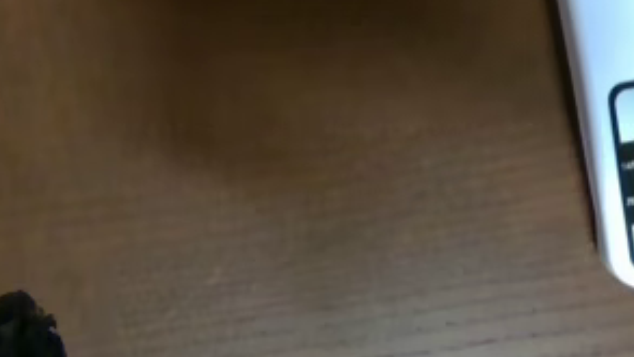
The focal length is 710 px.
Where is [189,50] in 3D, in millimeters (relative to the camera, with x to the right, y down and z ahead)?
(-39, -40, 221)

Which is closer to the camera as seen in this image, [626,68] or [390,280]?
[626,68]

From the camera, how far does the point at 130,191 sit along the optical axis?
0.736 feet

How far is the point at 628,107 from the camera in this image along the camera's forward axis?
193 mm

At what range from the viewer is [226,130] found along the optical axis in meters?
0.222

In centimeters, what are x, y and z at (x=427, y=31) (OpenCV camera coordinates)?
(3.5, -4.6, 21.6)

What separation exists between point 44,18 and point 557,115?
0.163 meters

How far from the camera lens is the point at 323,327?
0.223 meters

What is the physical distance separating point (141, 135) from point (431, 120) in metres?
0.090

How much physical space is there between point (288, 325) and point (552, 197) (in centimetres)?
9.1

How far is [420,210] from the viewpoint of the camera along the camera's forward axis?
219 mm

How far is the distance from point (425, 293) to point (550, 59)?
0.083 meters

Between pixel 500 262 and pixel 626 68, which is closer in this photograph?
pixel 626 68

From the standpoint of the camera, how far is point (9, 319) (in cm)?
9.3

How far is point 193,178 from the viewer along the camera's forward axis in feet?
0.731

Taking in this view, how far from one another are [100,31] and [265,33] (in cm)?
5.1

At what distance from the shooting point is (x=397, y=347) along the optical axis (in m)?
0.221

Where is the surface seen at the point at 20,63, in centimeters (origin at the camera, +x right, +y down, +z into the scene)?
(-9.0, -3.6, 22.5)

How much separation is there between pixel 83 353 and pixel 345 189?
9.3 cm

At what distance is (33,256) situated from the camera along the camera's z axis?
0.227 metres

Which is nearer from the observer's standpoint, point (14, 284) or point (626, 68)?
point (626, 68)
